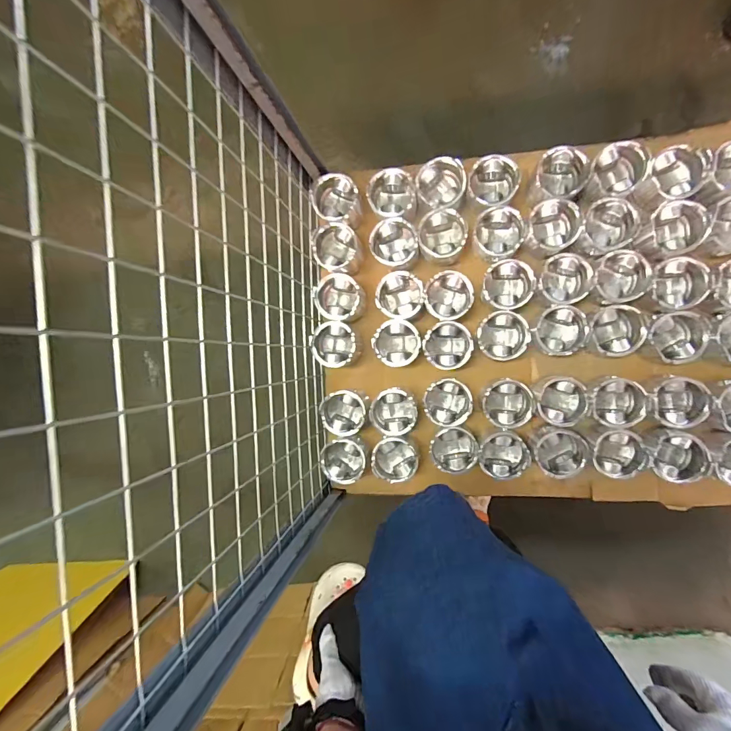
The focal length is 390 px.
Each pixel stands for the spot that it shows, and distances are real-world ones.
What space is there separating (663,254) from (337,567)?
84.3 centimetres

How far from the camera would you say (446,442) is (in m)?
0.80

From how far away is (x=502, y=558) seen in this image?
0.46m

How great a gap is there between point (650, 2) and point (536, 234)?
683 millimetres

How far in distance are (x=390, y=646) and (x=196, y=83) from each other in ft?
2.10

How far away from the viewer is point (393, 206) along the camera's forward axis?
77.3 centimetres

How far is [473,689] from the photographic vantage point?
355mm

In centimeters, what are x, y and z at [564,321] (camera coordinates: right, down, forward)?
(37.1, -8.2, 72.8)

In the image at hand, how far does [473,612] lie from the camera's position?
398mm

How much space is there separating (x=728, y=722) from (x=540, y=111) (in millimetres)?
1113

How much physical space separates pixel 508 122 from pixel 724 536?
113.1 centimetres

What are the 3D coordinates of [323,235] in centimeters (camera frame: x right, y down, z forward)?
(-8.6, -26.5, 80.8)

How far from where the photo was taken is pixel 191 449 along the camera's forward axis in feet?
1.32

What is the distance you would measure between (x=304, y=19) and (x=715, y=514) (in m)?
1.75

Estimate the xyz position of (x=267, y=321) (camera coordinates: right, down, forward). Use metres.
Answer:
(-0.147, -0.065, 0.595)

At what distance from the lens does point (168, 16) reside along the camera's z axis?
0.40 metres

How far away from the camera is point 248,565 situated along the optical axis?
50.8 centimetres

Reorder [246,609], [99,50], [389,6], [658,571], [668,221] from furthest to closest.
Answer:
1. [389,6]
2. [658,571]
3. [668,221]
4. [246,609]
5. [99,50]

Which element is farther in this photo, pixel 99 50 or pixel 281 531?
pixel 281 531

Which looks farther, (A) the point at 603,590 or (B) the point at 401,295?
(A) the point at 603,590

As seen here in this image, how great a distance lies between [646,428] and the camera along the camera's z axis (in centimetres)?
74.4

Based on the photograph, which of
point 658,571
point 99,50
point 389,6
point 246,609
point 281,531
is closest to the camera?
point 99,50

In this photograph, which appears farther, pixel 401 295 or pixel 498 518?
pixel 498 518
